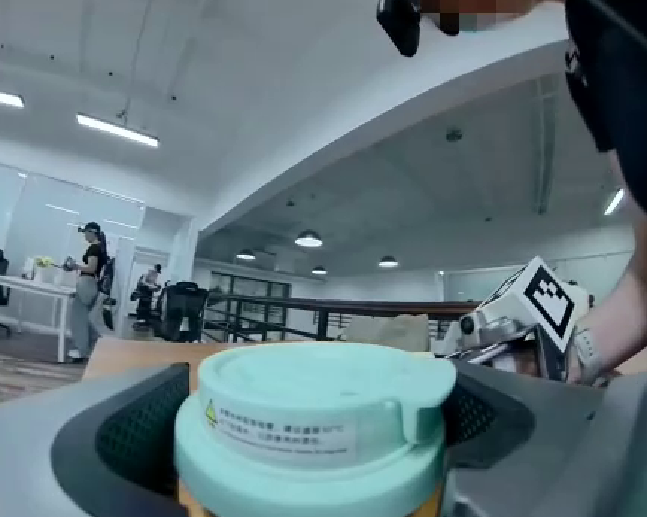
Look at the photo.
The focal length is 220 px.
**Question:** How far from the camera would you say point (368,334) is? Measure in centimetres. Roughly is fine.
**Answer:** It's 81 centimetres away.

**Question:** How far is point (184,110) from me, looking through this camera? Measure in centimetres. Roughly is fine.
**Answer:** 282 centimetres.

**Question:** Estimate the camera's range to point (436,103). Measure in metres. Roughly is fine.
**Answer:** Close to 1.14 metres.

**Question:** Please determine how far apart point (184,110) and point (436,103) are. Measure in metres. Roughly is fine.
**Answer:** About 3.65 metres.

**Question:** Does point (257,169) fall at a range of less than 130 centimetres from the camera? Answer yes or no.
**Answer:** No.

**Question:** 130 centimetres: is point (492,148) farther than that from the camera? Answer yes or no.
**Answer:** Yes.

